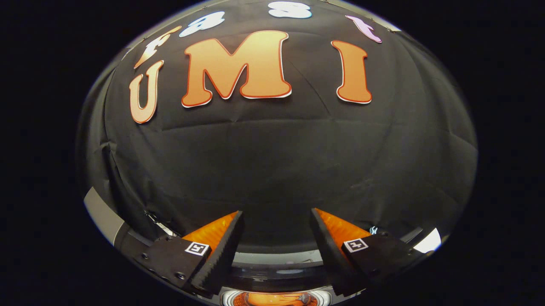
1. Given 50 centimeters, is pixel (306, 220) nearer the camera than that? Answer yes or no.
No
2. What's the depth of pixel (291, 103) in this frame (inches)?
15.9 inches
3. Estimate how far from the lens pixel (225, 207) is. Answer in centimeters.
58.7 centimeters
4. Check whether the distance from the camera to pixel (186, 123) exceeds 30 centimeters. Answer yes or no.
Yes
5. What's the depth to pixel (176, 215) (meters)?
0.663 meters
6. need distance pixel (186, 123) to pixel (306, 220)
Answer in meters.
0.761 meters
